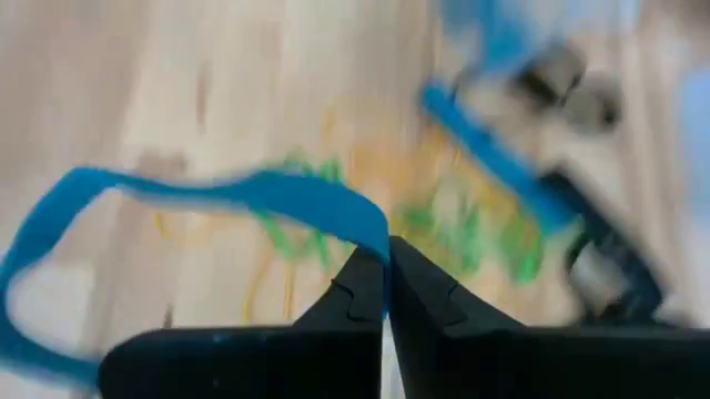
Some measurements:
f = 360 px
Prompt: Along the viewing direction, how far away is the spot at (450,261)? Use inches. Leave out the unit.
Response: 10.4

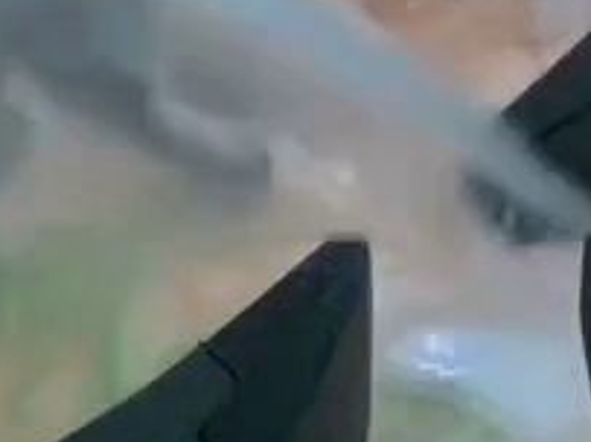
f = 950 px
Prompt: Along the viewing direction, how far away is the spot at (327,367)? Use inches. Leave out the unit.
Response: 3.0

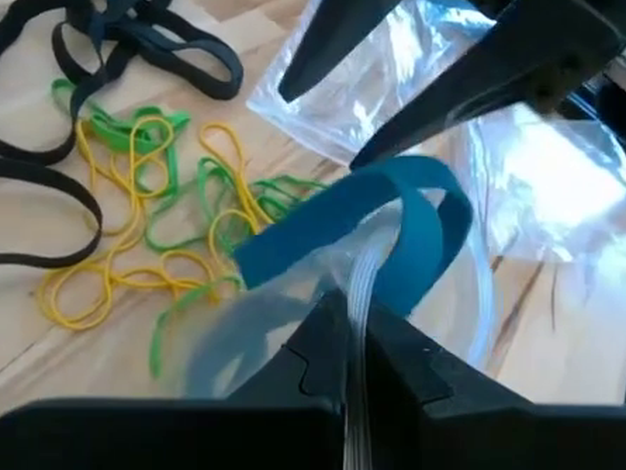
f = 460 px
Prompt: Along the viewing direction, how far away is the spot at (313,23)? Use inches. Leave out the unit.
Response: 6.2

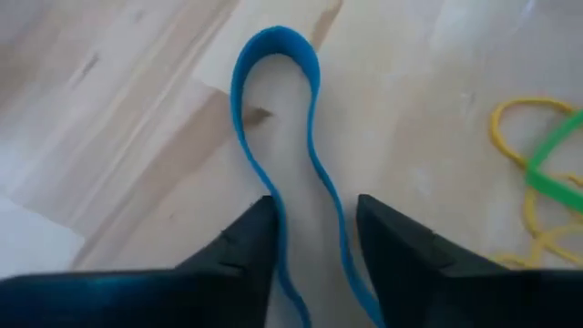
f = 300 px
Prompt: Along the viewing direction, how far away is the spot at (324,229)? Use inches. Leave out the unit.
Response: 3.7

